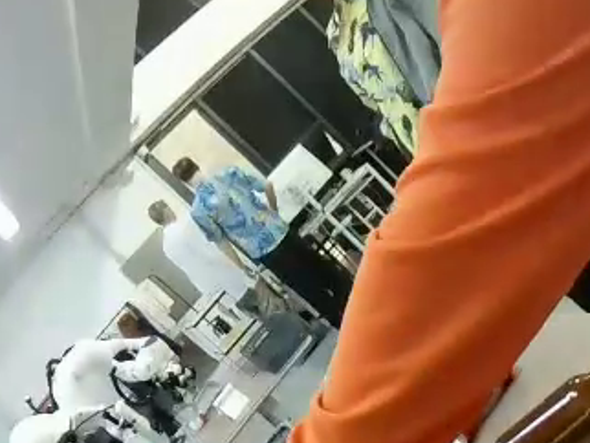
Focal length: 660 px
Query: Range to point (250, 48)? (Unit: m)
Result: 6.202
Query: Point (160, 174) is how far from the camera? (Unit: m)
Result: 5.938
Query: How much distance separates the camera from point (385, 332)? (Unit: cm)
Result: 41.6
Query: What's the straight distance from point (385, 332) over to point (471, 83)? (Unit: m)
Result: 0.167
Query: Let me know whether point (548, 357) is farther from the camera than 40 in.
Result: no
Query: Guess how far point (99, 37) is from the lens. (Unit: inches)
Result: 152.3
